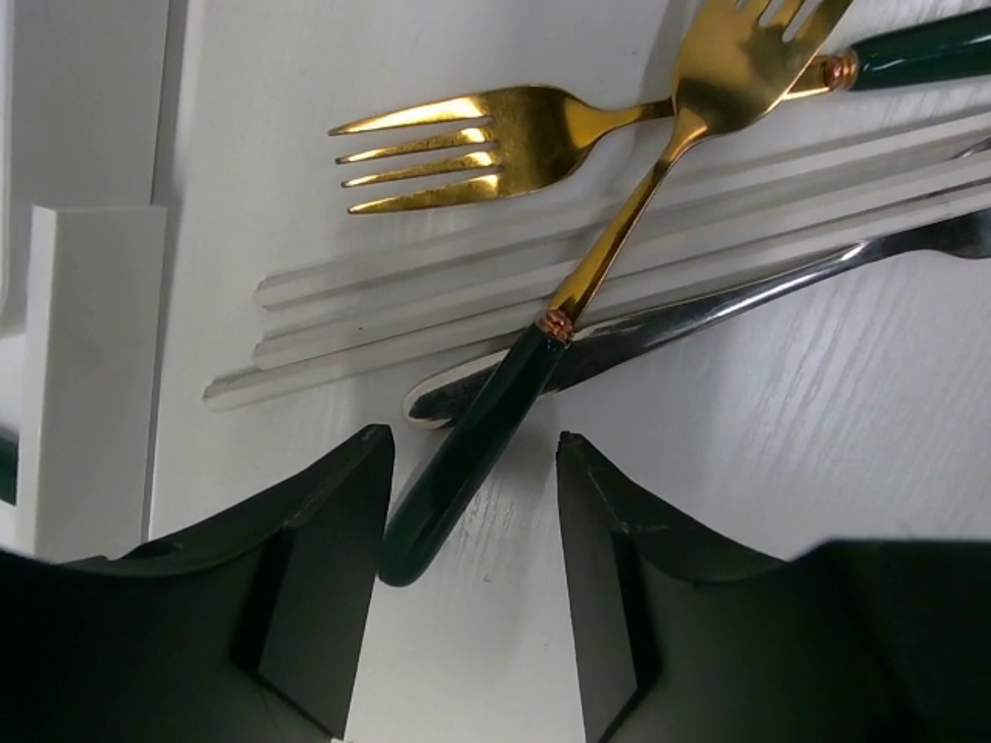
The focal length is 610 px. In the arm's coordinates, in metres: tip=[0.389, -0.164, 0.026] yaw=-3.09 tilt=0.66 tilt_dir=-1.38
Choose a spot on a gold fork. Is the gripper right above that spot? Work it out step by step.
Gold fork: pixel (744, 47)
Going straight down, the gripper lands at: (470, 445)
Error right in the image ≈ 0.057 m
Error up in the image ≈ 0.088 m
Image right, in the arm's axes = (cos(yaw), sin(yaw)) = (cos(-3.09), sin(-3.09)) = (-0.999, -0.052)
Image up, in the arm's axes = (-sin(yaw), cos(yaw)) = (0.052, -0.999)
Move = error right × image right + error up × image up = 0.057 × (-0.999, -0.052) + 0.088 × (0.052, -0.999) = (-0.052, -0.091) m
Goal = tip + move = (0.389, -0.164) + (-0.052, -0.091) = (0.337, -0.255) m
Distance to move = √((-0.052)² + (-0.091)²) = 0.105 m
Lined up (within 0.02 m)? 0.105 ≥ 0.02, so no
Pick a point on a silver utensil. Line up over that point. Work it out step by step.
Silver utensil: pixel (744, 302)
Going straight down, the gripper lands at: (470, 445)
Error right in the image ≈ 0.065 m
Error up in the image ≈ 0.035 m
Image right, in the arm's axes = (cos(yaw), sin(yaw)) = (cos(-3.09), sin(-3.09)) = (-0.999, -0.052)
Image up, in the arm's axes = (-sin(yaw), cos(yaw)) = (0.052, -0.999)
Move = error right × image right + error up × image up = 0.065 × (-0.999, -0.052) + 0.035 × (0.052, -0.999) = (-0.063, -0.038) m
Goal = tip + move = (0.389, -0.164) + (-0.063, -0.038) = (0.326, -0.202) m
Distance to move = √((-0.063)² + (-0.038)²) = 0.074 m
Already lined up (within 0.02 m)? 0.074 ≥ 0.02, so no
